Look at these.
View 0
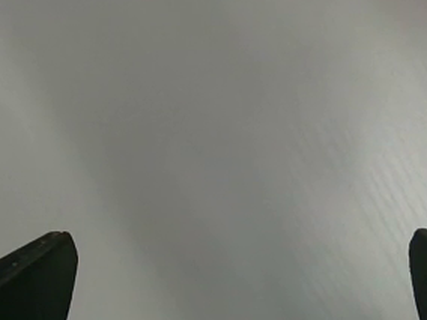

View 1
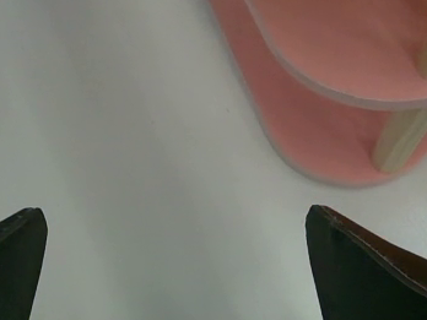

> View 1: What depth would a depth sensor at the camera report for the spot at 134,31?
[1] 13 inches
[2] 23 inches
2
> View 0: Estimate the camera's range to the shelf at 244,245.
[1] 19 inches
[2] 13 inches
2
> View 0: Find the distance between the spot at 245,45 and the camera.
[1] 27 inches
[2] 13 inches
2
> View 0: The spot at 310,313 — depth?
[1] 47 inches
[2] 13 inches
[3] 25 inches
2
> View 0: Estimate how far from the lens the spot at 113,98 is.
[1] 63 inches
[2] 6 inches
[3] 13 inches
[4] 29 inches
3
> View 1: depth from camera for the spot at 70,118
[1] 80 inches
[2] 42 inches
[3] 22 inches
3
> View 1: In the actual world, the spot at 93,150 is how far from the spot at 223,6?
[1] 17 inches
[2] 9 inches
2
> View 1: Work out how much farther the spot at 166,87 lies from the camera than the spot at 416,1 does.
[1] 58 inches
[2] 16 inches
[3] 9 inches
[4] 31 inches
3
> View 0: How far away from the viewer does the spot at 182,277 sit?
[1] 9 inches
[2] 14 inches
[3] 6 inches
2
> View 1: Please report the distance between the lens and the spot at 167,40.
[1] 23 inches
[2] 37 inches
1
